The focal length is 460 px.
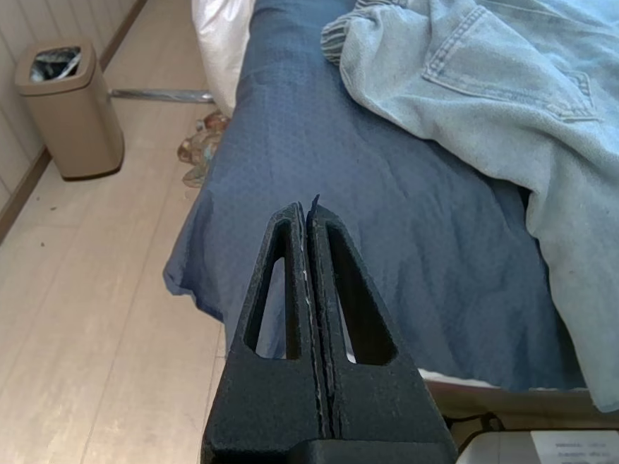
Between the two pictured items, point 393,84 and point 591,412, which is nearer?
point 393,84

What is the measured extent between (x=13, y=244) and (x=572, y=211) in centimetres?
125.6

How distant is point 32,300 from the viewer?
1.044m

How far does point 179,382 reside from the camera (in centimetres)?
93.3

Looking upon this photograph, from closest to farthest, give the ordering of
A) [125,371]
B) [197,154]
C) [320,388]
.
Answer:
[320,388] → [125,371] → [197,154]

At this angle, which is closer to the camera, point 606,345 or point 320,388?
point 320,388

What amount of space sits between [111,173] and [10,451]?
2.524 feet

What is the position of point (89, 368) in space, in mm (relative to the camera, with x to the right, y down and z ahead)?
(-475, 296, 947)

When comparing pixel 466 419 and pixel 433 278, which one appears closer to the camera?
pixel 433 278

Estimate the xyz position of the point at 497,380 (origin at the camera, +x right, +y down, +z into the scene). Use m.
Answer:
(0.198, 0.158, 0.506)

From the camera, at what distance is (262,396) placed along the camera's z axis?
0.247 feet

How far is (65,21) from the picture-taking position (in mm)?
1433

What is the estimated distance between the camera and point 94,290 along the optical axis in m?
1.057

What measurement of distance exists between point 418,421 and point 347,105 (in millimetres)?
375

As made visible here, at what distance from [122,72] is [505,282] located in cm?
163.3

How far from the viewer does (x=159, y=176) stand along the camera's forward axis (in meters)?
1.283

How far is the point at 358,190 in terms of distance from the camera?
38.7 centimetres

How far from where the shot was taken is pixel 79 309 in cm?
102.7

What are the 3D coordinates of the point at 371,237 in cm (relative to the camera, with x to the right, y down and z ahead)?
(5.1, 0.4, 39.2)

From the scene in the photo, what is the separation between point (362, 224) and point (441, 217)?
6.5 centimetres

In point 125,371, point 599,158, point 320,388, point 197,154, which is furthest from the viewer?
point 197,154

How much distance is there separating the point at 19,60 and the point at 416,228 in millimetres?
1304

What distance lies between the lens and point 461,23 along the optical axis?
0.436 m
